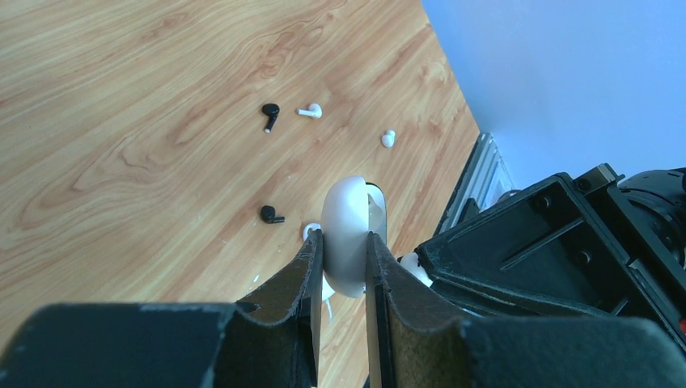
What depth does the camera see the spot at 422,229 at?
roughly 0.576 meters
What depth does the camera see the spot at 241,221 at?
roughly 0.347 meters
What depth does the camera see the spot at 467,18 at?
roughly 0.671 meters
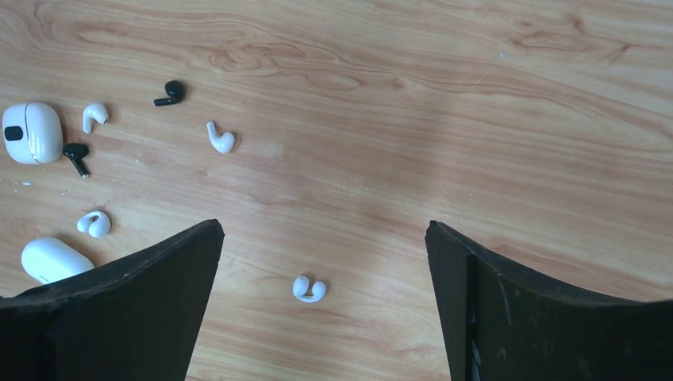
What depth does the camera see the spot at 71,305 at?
roughly 0.067 meters
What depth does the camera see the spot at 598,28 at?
roughly 0.257 meters
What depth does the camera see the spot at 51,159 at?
roughly 0.300 meters
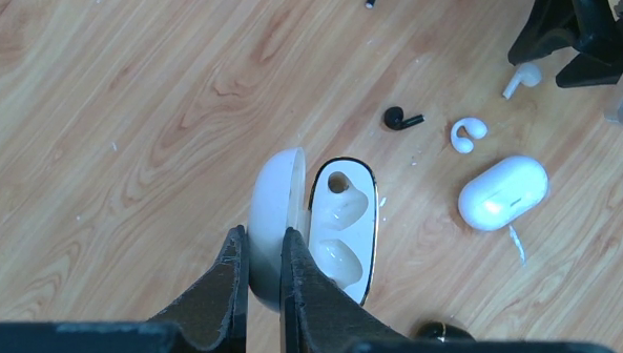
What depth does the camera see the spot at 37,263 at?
roughly 0.346 meters
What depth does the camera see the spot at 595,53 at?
roughly 0.252 meters
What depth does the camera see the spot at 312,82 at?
roughly 0.367 meters
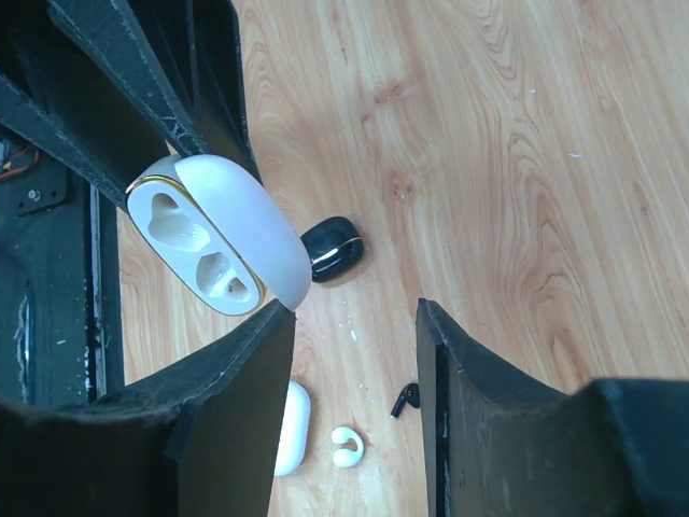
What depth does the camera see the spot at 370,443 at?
roughly 0.342 meters
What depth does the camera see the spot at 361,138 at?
roughly 0.399 meters
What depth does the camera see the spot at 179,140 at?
roughly 0.133 meters
